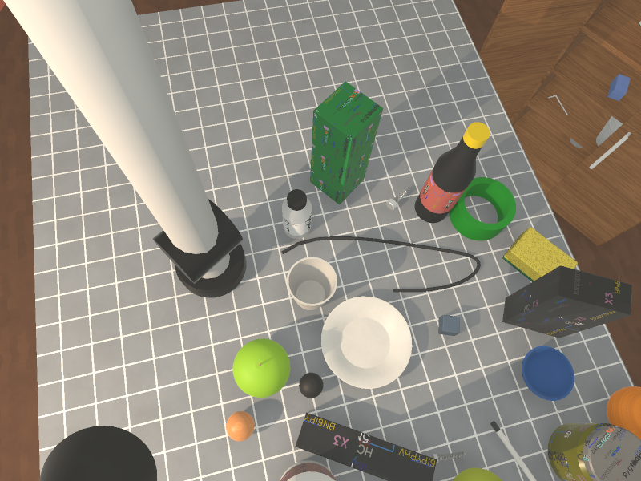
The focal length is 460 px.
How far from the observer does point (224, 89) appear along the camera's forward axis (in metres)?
0.89

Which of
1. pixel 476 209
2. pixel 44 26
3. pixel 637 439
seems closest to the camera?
pixel 44 26

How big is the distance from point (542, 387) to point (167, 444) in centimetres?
56.7

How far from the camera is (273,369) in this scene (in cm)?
63.3

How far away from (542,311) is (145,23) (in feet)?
3.01

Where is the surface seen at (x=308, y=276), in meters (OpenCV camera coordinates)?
(-0.019, 0.059, 0.742)

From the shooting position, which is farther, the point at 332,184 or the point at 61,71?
the point at 332,184

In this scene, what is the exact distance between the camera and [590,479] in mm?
588

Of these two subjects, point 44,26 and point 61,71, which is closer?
point 44,26

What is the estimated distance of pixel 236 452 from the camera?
0.66 metres

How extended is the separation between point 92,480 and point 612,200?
160.6cm

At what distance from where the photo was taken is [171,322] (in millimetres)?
722

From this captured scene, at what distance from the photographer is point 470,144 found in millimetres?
608

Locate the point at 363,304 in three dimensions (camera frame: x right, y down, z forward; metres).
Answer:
(0.068, 0.102, 0.731)

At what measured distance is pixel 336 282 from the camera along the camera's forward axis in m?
0.68

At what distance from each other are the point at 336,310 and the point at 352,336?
47 mm

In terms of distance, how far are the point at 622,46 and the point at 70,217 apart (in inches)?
52.70

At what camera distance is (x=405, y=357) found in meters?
0.70

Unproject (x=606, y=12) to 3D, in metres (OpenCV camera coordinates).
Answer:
(0.754, -0.602, 1.209)

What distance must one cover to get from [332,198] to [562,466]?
52.9 centimetres

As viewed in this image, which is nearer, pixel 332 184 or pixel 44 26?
pixel 44 26

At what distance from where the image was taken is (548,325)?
69.7 cm

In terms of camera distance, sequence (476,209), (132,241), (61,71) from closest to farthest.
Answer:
1. (61,71)
2. (132,241)
3. (476,209)
